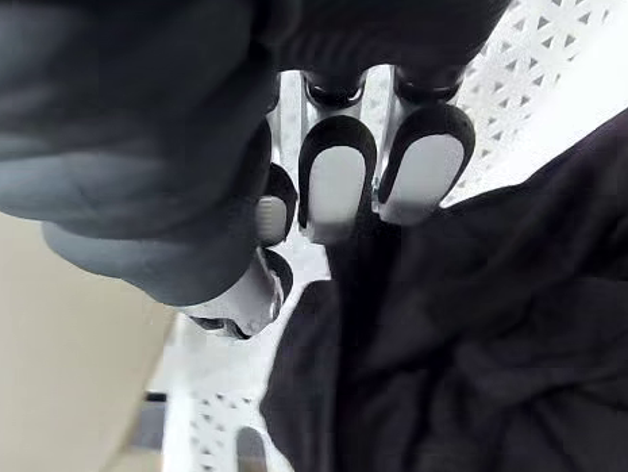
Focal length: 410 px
I need to know: is the point at x=243, y=116 over 9 cm from the camera? No
distance from the point at x=544, y=327 to the point at x=482, y=254, in centimetres? Around 3.5 cm, point to point.
please estimate depth for the point at x=532, y=441
In centimetres, please. I'd estimate 15.0 cm.
What depth would a depth sensor at the camera report for the point at x=488, y=340, in centimetres? Estimated at 16.0 cm.
